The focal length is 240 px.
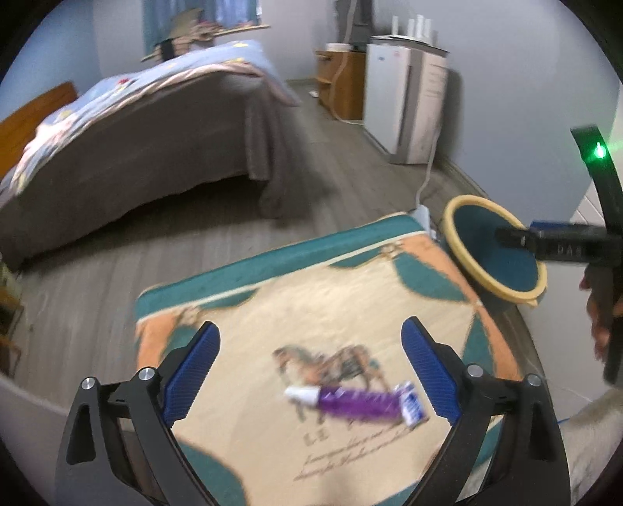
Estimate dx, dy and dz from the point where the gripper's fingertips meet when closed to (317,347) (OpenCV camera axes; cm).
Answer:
(0.7, 7.9, 15.6)

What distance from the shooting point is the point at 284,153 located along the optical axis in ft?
2.422

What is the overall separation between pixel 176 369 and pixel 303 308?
253mm

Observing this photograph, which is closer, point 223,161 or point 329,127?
point 223,161

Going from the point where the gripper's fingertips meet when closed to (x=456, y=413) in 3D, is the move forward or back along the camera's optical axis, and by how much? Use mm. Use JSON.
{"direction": "back", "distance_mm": 77}

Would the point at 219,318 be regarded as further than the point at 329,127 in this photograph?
No

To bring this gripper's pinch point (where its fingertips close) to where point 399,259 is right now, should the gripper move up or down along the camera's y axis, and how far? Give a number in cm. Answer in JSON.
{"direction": "up", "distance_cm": 3.2}

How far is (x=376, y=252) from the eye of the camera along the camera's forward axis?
367mm

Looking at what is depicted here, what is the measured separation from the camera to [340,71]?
114.9 cm

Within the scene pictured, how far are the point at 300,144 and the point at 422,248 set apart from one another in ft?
3.302

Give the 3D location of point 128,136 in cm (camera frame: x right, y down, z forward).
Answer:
(-57.3, -37.7, 50.9)

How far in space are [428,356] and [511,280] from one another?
53.0 cm

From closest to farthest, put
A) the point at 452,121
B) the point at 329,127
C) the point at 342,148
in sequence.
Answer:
1. the point at 452,121
2. the point at 342,148
3. the point at 329,127

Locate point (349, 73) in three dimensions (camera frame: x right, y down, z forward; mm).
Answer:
(230, -1142, 1160)

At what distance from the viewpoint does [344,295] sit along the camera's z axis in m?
0.330

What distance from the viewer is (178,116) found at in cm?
52.3

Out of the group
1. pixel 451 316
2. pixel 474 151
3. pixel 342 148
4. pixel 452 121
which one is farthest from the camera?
pixel 342 148

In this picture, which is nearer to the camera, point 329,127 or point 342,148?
point 342,148

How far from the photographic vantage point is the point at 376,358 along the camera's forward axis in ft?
0.897

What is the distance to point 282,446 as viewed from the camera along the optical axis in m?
0.205

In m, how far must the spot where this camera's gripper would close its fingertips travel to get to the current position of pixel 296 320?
0.187

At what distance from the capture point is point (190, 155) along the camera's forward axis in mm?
610

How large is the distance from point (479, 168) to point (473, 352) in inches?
33.91

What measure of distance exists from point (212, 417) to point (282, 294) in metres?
0.194

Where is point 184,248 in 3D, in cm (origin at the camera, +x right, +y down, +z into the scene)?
(-41.9, -2.8, 70.7)

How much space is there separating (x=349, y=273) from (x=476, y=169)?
0.869 metres

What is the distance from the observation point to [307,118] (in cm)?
146.3
